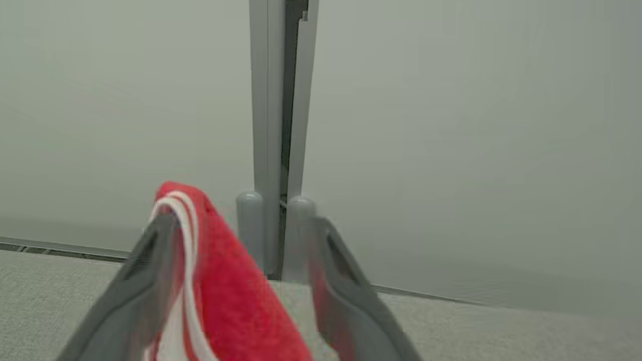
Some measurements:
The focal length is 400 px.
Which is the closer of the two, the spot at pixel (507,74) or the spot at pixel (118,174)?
the spot at pixel (507,74)
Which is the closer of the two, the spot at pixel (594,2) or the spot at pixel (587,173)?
the spot at pixel (594,2)
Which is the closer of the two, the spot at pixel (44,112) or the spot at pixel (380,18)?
the spot at pixel (380,18)
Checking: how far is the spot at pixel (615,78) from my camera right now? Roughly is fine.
421mm
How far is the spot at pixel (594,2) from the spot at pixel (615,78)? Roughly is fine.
80mm
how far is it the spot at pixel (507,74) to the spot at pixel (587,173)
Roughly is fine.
157mm
